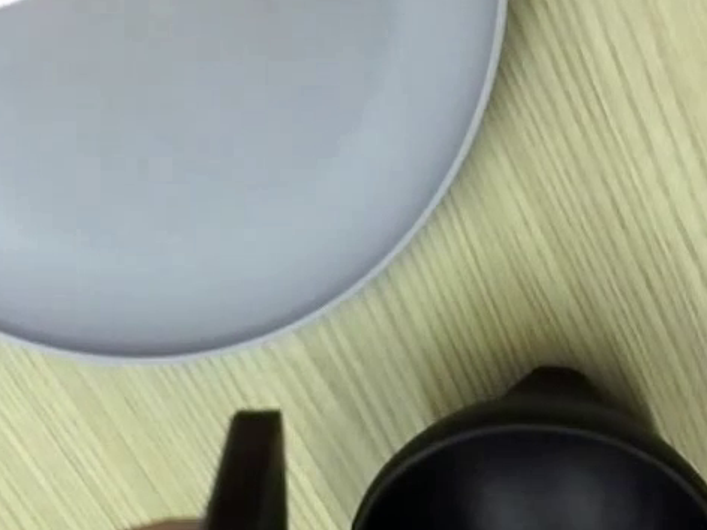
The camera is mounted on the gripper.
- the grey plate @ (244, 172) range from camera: 361 millimetres
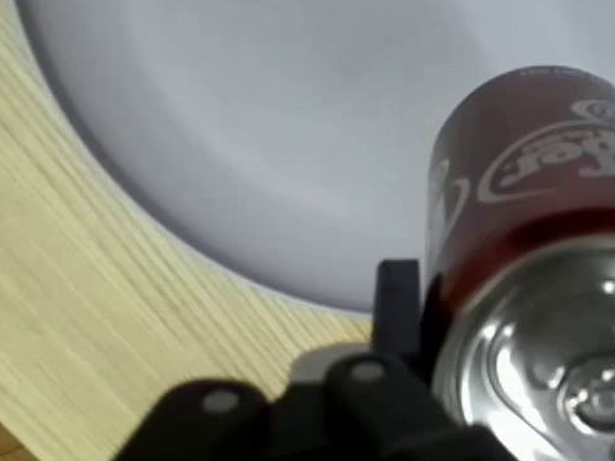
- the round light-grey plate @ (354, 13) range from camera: 318 millimetres
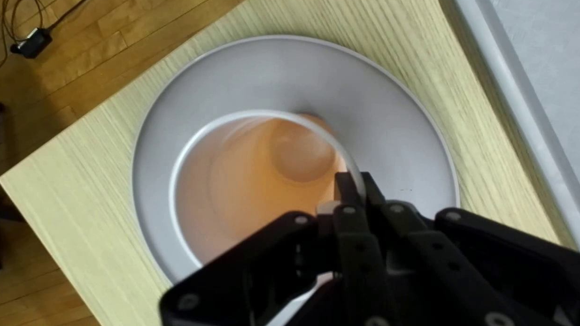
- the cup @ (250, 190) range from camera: 232 millimetres
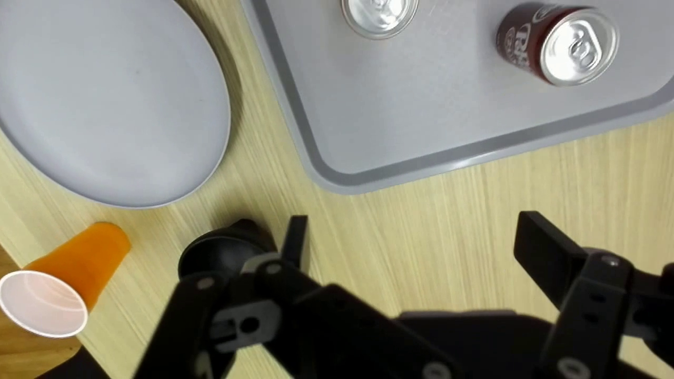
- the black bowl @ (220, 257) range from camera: 496 millimetres
